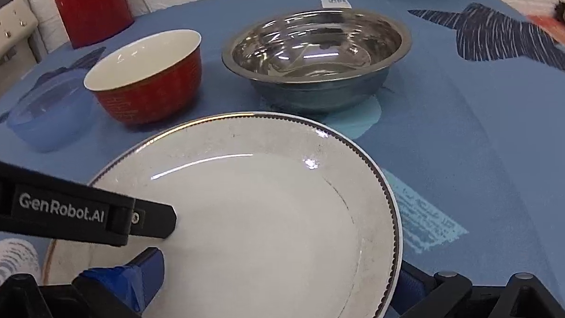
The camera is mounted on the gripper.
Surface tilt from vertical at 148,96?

14°

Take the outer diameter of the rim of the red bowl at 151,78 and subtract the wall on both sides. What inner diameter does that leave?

9.8 centimetres

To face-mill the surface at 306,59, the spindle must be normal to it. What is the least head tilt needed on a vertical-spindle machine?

42°

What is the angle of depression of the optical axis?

40°

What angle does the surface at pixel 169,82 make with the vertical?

14°

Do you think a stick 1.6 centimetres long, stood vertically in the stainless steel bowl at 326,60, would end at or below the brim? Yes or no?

Yes

